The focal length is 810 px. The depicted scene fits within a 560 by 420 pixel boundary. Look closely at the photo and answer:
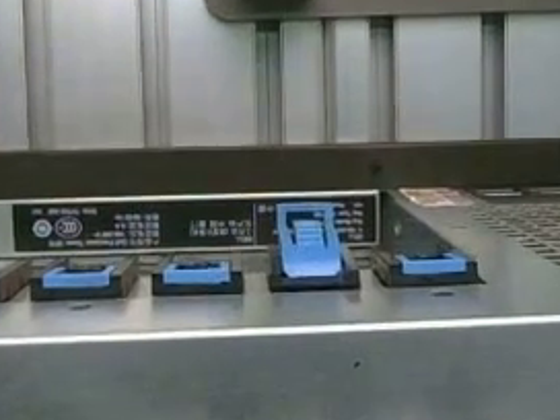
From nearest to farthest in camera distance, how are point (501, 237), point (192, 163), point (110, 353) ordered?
point (110, 353)
point (501, 237)
point (192, 163)

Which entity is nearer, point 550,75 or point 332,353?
point 332,353

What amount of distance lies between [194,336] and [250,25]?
18.0 cm

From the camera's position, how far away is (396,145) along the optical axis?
0.892 ft

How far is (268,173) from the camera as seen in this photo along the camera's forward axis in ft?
0.89

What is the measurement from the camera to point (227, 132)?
28.5 cm

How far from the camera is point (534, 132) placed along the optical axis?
288 millimetres

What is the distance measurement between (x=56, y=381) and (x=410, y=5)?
0.20m

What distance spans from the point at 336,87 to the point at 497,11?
6.3cm

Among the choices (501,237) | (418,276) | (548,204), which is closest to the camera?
(418,276)

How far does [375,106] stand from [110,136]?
0.09m

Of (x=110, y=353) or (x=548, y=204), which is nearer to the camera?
(x=110, y=353)

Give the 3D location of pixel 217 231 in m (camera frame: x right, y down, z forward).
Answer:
(-0.021, 0.007, 0.272)

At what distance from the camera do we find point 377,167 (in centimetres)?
27.1

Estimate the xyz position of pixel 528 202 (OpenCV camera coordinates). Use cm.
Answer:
(7.3, -0.2, 23.7)

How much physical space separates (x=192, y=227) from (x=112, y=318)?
0.14m

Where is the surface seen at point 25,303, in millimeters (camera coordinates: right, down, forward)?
(-42, 15, 138)

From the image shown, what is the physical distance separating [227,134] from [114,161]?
1.60 inches

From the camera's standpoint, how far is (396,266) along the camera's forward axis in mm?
142

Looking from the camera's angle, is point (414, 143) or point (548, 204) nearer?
point (548, 204)

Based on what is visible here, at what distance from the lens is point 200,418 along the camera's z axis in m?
0.12

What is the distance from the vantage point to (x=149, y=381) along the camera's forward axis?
121 millimetres

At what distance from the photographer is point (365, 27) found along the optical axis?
0.28 m
